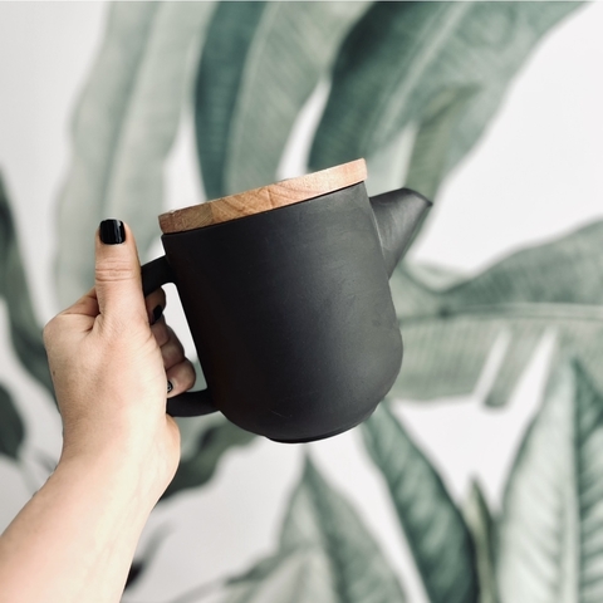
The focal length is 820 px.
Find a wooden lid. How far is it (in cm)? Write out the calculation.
Position in the image: (265, 197)
Edge pixels: (160, 225), (366, 170)
Size in pixels = √((366 − 160)² + (225 − 170)²) = 213 px
True size ≈ 10.9 cm
Depth = focal length × true size ÷ size in pixels = 820 × 10.9 ÷ 213 = 42.0 cm
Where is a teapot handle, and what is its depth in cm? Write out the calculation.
Position in the image: (186, 398)
Edge pixels: (152, 261), (194, 416)
Size in pixels = √((194 − 152)² + (416 − 261)²) = 161 px
True size ≈ 9.5 cm
Depth = focal length × true size ÷ size in pixels = 820 × 9.5 ÷ 161 = 48.4 cm
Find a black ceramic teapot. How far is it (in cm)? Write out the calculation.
Position in the image: (290, 300)
Edge pixels: (260, 434), (320, 172)
Size in pixels = √((320 − 260)² + (434 − 172)²) = 269 px
True size ≈ 14.2 cm
Depth = focal length × true size ÷ size in pixels = 820 × 14.2 ÷ 269 = 43.3 cm
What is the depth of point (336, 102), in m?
0.620
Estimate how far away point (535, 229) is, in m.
0.620
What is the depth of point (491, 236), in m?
0.626
